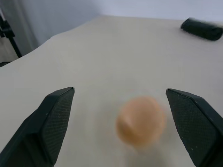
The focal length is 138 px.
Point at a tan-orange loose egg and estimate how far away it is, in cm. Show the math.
Pixel: (140, 121)
Endpoints: (125, 104), (155, 140)
Apparent size = √((155 − 125)² + (140 − 104)²) = 47 px
Actual size ≈ 4.4 cm
Distance from the camera = focal length × actual size ÷ apparent size = 138 × 4.4 ÷ 47 = 12.9 cm
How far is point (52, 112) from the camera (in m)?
0.065
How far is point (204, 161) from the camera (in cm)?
6.2
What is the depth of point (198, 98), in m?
0.074
